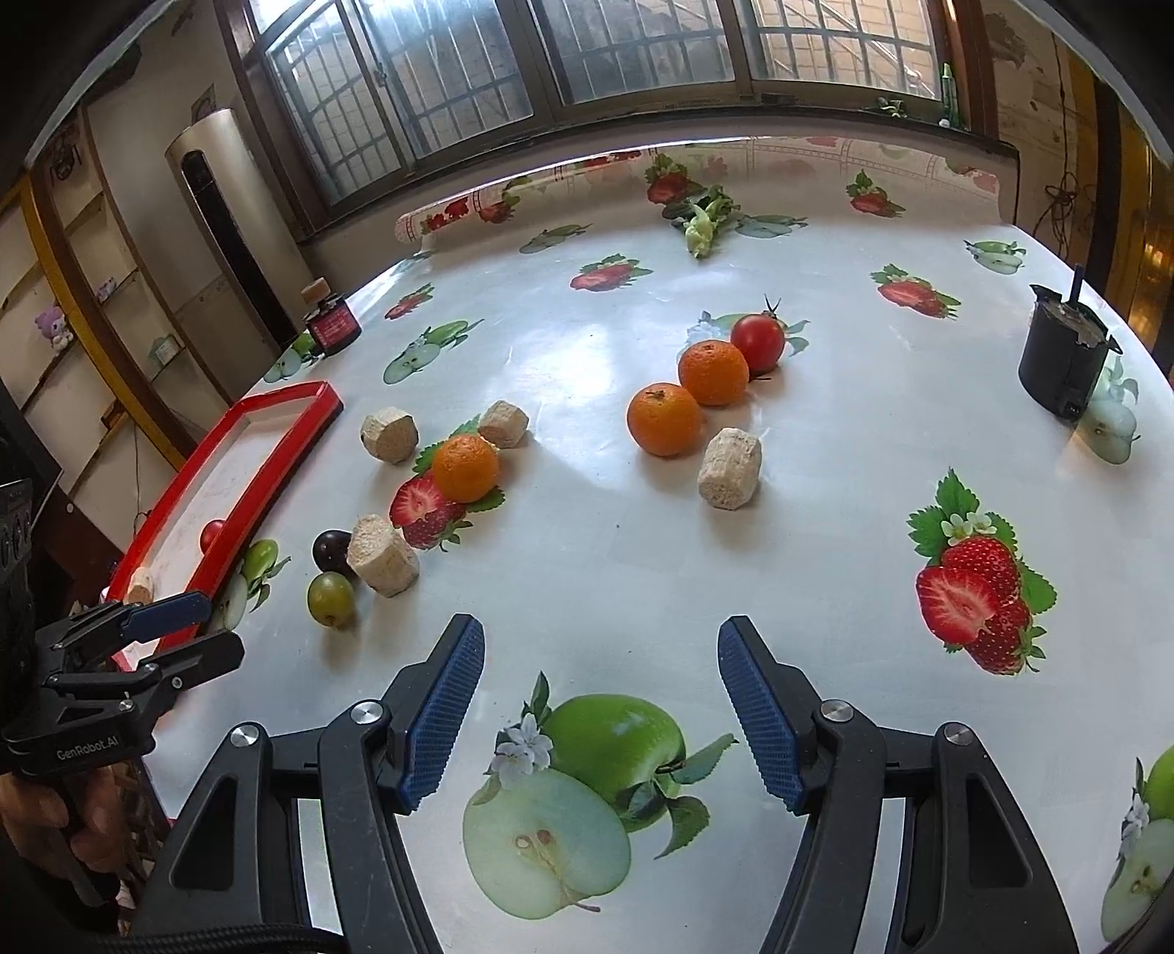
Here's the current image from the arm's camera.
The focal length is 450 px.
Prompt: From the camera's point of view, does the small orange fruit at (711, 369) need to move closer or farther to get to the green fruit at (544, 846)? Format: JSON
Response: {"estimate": "closer"}

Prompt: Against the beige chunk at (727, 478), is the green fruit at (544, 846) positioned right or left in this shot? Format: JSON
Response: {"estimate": "left"}

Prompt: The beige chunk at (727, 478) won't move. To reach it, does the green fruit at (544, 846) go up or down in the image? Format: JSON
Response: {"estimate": "up"}

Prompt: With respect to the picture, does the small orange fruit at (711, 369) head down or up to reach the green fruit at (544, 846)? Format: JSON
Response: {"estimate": "down"}

